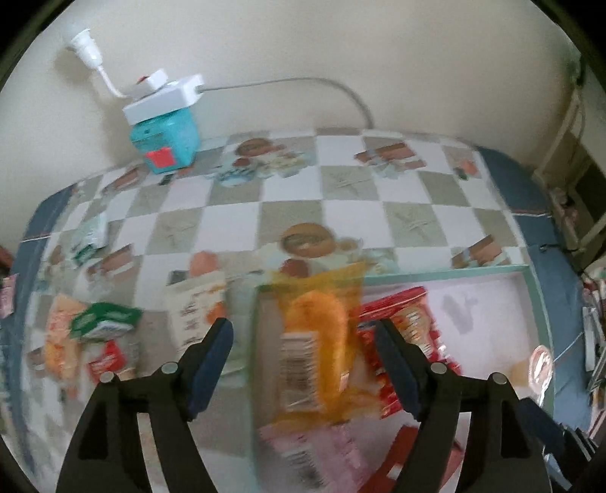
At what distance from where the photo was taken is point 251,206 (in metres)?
0.245

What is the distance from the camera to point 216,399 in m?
0.155

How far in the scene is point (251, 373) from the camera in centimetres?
16.2

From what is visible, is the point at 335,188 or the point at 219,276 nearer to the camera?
the point at 219,276

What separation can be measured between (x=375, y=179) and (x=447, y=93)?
8.83 inches

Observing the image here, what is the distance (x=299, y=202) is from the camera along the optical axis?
24.5 cm

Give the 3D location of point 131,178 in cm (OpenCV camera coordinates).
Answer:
(-28.4, -13.6, 29.3)

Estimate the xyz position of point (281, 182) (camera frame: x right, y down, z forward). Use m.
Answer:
(-0.024, -0.092, 0.261)

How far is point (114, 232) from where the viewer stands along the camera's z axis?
240 millimetres

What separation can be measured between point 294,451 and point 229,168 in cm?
30.8

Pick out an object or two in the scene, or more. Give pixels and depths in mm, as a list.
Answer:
- red packet (413,322): 140 mm

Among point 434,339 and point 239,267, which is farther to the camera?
point 239,267

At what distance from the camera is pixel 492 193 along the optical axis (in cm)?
25.4

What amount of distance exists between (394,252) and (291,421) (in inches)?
6.78

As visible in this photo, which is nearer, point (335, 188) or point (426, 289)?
point (426, 289)

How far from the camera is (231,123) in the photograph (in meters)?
0.305

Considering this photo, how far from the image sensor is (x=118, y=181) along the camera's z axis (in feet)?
0.964

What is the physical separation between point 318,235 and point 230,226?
0.092 m
